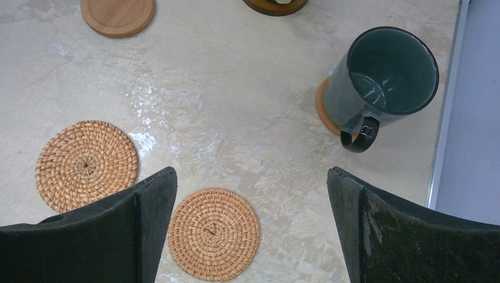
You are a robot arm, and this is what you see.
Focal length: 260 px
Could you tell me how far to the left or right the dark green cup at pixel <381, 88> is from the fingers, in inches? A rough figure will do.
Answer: Right 6 inches
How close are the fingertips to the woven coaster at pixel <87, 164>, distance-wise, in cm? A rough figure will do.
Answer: 23 centimeters
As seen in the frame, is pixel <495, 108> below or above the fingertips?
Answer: Above
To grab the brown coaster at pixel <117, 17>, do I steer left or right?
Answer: Left
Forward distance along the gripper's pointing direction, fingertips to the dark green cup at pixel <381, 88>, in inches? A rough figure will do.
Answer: 7 inches
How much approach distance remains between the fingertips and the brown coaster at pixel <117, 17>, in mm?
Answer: 246 millimeters
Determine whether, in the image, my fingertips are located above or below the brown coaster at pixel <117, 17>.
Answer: Below
